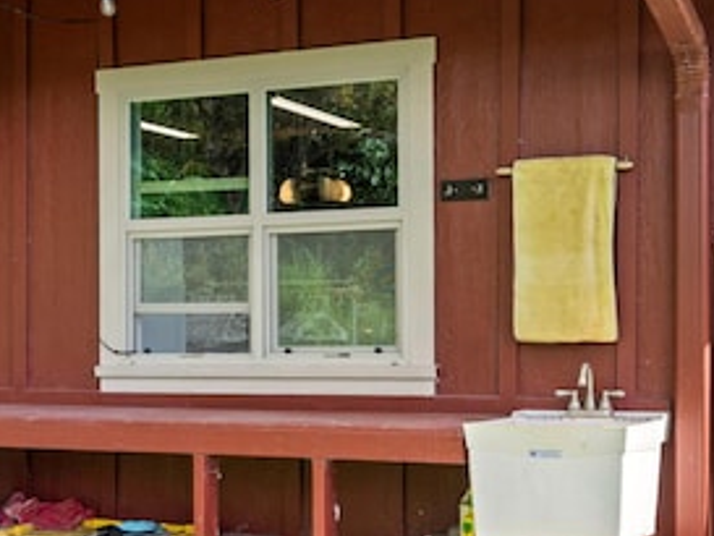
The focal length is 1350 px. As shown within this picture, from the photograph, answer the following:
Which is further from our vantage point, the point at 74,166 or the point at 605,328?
the point at 74,166

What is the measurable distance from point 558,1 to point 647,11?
30 cm

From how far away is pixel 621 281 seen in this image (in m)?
4.33

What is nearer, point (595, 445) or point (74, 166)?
point (595, 445)

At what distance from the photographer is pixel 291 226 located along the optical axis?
4814 millimetres

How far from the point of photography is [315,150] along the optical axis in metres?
4.80

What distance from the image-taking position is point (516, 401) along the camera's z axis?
4448mm

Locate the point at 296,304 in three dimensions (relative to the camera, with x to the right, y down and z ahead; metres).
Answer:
(-0.22, 0.13, 4.83)

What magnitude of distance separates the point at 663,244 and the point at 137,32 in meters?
2.14

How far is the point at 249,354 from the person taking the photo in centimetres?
489

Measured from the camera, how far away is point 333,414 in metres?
4.53

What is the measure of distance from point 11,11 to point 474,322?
2269 millimetres

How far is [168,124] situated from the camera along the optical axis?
508cm

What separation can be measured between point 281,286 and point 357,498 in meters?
0.81

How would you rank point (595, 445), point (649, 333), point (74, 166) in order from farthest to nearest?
point (74, 166), point (649, 333), point (595, 445)

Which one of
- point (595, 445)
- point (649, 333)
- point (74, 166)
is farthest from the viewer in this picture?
point (74, 166)

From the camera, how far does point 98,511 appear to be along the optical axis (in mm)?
5133

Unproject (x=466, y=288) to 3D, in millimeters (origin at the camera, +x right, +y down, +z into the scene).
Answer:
(371, 71, 4539)

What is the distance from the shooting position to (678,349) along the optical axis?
164 inches

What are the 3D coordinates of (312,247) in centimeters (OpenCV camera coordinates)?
(-16, -7, 480)

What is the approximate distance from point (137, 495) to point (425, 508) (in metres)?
1.19

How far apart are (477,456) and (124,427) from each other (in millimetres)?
1258
